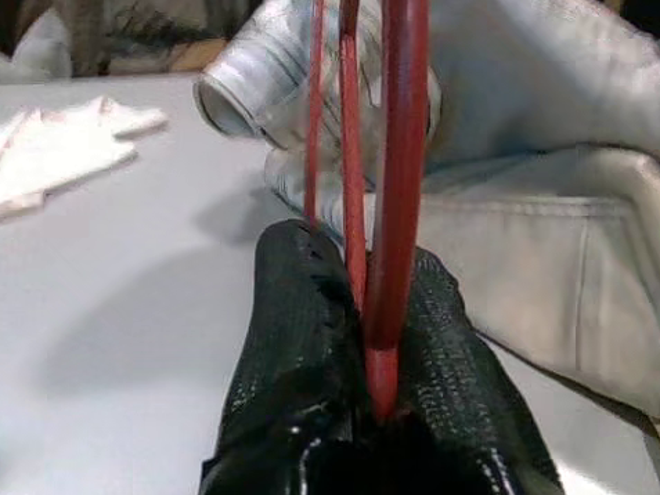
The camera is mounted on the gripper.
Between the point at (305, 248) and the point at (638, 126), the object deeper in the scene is the point at (638, 126).
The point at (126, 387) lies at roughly 26 cm from the camera.
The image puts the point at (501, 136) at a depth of 34 cm.
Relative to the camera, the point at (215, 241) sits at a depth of 36 cm.
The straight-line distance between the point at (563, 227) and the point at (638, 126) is 6 cm.
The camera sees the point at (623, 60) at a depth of 26 cm.
